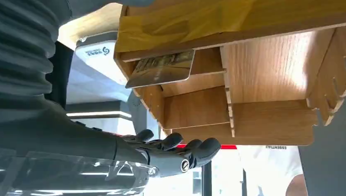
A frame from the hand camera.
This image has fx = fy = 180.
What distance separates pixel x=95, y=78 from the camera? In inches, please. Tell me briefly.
Pixel x=95, y=78 has a depth from the camera of 93.3 in.
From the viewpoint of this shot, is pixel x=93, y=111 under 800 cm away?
yes
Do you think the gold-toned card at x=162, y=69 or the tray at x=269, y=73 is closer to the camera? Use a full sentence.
Checking the gold-toned card at x=162, y=69 against the tray at x=269, y=73, the one with less depth is the gold-toned card.
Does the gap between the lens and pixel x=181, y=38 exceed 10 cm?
yes
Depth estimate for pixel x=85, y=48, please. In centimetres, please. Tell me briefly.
The distance between the lens and pixel x=85, y=48 is 23.9 cm.
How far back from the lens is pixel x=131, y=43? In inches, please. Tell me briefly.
Along the camera's viewing axis, pixel x=131, y=43 is 6.8 in out.
